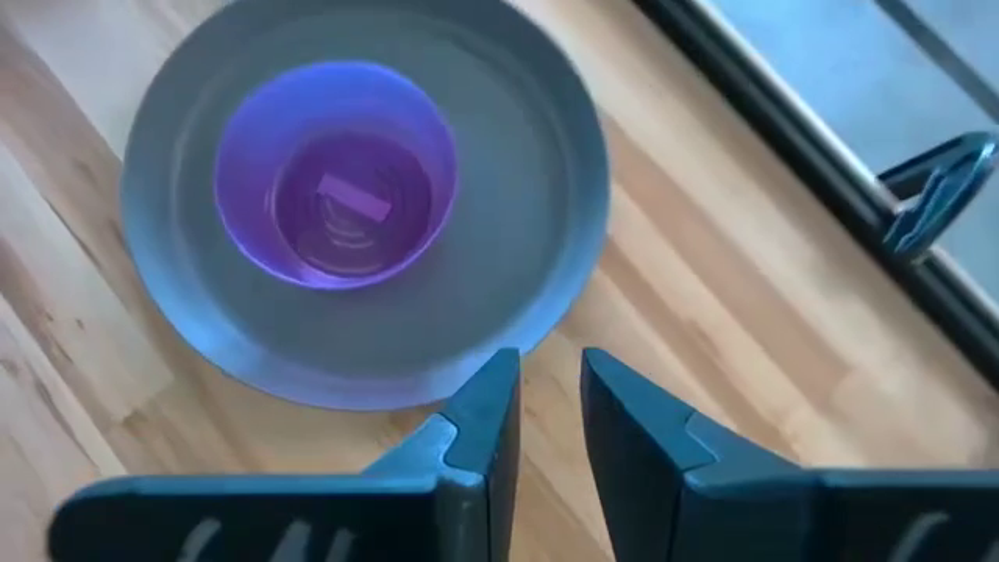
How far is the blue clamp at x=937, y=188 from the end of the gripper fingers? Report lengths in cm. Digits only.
33.0

